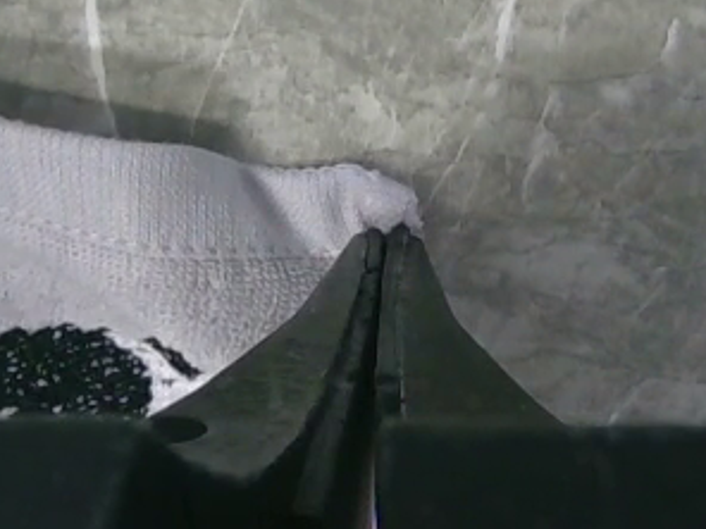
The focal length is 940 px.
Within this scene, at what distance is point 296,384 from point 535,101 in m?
0.071

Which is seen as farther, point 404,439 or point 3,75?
point 3,75

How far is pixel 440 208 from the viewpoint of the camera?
0.150m

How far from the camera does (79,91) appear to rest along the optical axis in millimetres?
151

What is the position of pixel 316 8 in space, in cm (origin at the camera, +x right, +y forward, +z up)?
(-0.6, 14.0, 3.9)

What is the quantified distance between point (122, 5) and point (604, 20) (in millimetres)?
74

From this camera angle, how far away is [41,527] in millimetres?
34

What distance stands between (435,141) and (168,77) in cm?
4.3

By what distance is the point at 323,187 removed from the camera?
150 millimetres

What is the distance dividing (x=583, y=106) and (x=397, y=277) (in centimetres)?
4.2

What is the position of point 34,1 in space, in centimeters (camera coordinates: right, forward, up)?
(-5.0, 14.6, 4.1)

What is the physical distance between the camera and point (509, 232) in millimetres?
149

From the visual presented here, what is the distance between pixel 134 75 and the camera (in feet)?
0.488

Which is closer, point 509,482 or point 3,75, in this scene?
point 509,482

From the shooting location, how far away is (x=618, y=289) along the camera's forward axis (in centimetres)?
15.0

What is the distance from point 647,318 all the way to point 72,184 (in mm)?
95

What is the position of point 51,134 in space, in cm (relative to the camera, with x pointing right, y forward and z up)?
(-4.8, 15.1, 2.1)

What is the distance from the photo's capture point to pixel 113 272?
15.9 centimetres

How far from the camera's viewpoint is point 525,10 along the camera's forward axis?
135mm

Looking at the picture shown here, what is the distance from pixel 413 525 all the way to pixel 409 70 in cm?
11.5

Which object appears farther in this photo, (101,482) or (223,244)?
(223,244)
